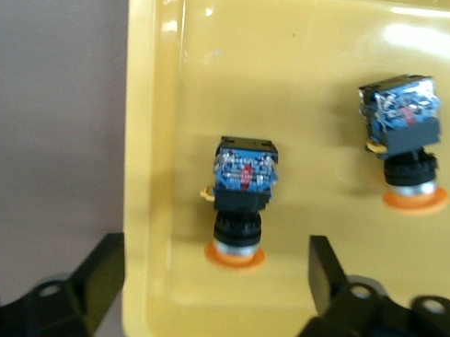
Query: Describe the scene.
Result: A yellow tray sits on a grey surface and holds two similar parts with blue and black bodies and orange bases. Two black gripper fingers reach in from the bottom of the view.
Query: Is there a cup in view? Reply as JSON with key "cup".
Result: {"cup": false}
Query: Report fingertip-to-point at (242, 194) range. Measure in inches. Answer in JSON.
Result: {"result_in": 2}
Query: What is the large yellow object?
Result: A shallow plastic tray
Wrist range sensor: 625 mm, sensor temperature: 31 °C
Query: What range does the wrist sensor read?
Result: The wrist range sensor reads 625 mm.
